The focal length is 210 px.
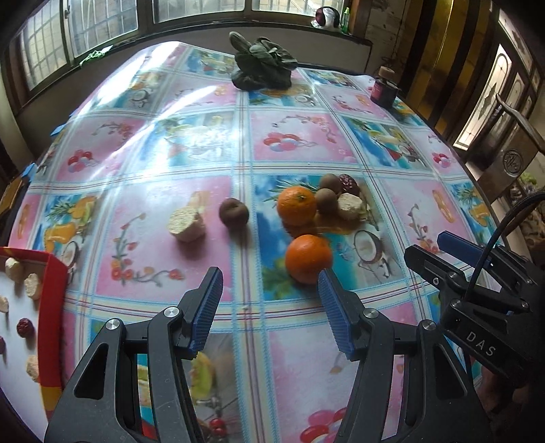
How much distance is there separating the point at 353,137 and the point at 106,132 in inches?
14.70

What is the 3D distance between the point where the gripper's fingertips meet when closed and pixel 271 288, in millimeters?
23

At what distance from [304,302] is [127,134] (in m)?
0.323

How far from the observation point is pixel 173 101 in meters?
0.296

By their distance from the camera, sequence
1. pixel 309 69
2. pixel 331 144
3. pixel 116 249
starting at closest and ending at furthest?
1. pixel 116 249
2. pixel 331 144
3. pixel 309 69

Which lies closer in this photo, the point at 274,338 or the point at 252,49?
the point at 274,338

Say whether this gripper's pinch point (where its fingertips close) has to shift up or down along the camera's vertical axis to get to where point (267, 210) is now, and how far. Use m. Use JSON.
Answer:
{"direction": "up", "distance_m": 0.046}

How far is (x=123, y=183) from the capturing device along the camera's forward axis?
0.641 ft

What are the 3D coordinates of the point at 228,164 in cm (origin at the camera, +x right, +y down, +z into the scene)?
(-4.4, -6.2, 21.5)

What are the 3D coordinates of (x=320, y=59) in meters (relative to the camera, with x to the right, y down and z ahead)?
(0.310, -0.996, 0.972)

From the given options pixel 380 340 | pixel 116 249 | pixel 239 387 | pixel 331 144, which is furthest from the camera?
pixel 331 144

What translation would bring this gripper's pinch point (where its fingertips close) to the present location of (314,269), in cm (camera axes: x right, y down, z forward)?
(3.0, -0.4, 0.4)

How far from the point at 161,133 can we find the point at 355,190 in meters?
0.259

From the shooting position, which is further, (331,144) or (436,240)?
(331,144)

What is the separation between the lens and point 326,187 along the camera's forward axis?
0.190m

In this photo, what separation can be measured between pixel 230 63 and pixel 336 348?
56.6 cm

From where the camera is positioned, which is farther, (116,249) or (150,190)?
(150,190)

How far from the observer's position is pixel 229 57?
0.406 m

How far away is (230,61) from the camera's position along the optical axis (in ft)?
1.312

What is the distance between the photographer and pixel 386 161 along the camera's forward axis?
0.246m

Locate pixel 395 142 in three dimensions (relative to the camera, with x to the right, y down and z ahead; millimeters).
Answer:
(206, -132, 281)

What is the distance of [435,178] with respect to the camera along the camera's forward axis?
242 millimetres

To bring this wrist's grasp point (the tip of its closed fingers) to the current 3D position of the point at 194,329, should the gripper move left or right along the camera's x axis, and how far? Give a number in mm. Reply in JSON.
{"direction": "left", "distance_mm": 29}

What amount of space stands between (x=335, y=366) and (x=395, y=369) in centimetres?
5.6

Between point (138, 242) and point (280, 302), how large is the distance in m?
0.130

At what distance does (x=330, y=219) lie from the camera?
18.8cm

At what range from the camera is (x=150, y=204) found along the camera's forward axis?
0.182 meters
